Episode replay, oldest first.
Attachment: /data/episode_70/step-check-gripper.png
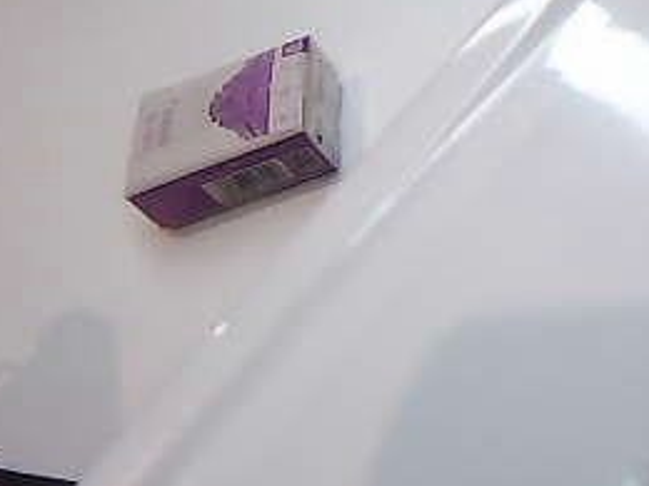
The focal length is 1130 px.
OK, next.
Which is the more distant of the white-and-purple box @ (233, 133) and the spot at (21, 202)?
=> The spot at (21, 202)
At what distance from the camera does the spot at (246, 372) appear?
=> 0.375 meters
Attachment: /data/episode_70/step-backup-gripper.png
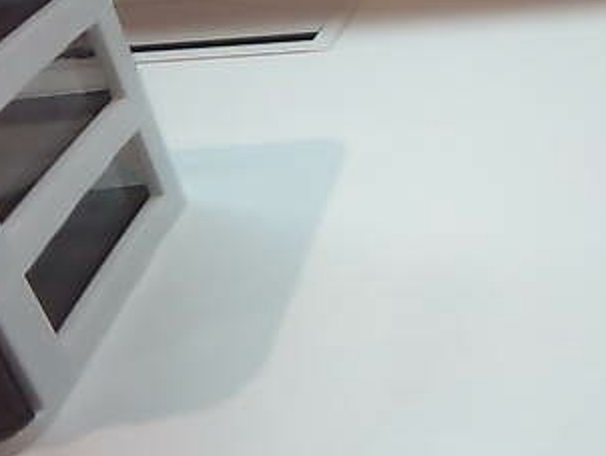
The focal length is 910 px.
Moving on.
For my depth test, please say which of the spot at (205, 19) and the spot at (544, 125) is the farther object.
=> The spot at (205, 19)
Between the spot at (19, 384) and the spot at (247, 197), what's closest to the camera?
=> The spot at (19, 384)
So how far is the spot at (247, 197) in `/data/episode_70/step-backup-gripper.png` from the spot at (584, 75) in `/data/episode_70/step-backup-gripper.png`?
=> 0.190 meters
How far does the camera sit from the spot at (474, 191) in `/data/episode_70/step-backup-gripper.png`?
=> 0.404 meters
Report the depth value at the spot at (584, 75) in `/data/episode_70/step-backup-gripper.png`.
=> 0.471 meters
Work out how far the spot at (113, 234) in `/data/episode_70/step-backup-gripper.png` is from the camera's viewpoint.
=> 0.399 meters
